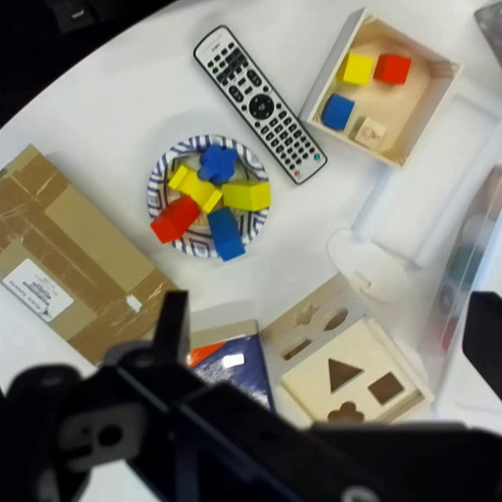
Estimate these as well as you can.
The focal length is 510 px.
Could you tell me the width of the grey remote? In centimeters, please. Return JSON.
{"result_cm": 5.0}
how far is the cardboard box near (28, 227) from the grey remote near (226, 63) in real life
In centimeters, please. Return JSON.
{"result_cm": 30.0}
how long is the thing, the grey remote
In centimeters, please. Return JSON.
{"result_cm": 20.6}
